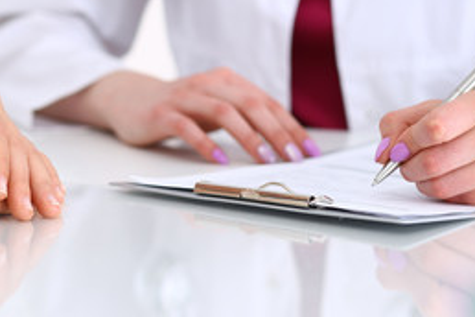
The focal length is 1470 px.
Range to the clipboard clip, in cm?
78.3 centimeters.
